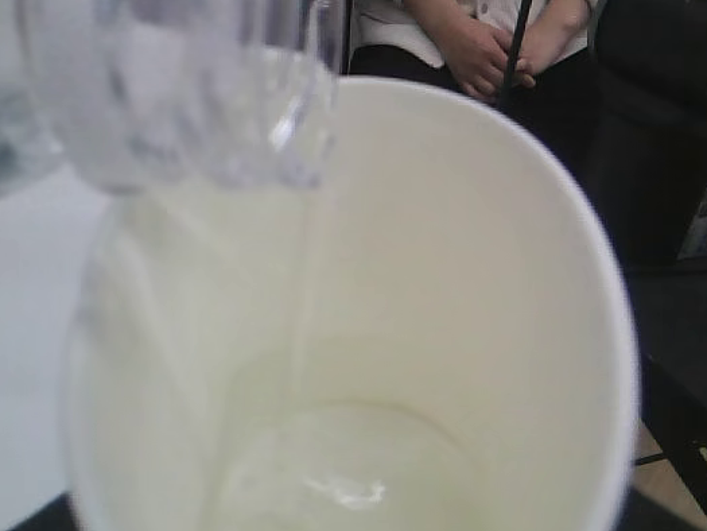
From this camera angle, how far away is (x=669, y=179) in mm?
329

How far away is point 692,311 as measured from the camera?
0.346 meters

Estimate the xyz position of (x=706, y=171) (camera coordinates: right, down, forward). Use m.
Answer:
(0.169, -0.045, 0.323)

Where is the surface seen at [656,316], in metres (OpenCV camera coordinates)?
(0.154, 0.026, 0.344)

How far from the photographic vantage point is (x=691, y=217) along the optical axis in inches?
13.47

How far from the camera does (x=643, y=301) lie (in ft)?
1.157

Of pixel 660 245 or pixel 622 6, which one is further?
pixel 660 245

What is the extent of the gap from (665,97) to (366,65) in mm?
883

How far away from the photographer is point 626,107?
1.057 feet

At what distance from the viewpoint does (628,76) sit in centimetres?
31.3

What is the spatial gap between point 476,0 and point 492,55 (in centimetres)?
14.6

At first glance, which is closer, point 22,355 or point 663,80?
point 663,80

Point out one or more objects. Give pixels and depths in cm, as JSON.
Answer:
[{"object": "seated person", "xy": [476, 22], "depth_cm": 101.1}, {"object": "dark chair", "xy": [690, 76], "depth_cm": 28.5}]

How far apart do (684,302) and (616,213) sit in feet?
0.189

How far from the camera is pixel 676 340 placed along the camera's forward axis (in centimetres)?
33.2

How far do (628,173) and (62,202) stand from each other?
37.1cm

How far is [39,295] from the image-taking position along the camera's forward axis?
39.7 centimetres
